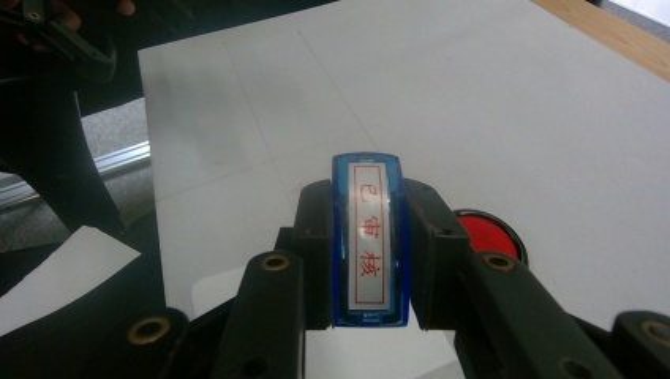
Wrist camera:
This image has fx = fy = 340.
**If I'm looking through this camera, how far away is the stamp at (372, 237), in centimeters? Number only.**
8.3

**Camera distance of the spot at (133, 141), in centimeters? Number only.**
137.0

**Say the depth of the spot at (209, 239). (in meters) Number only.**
0.271

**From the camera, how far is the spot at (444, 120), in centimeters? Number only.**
33.0

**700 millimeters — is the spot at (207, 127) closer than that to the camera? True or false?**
true

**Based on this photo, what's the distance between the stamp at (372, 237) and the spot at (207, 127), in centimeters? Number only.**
30.7

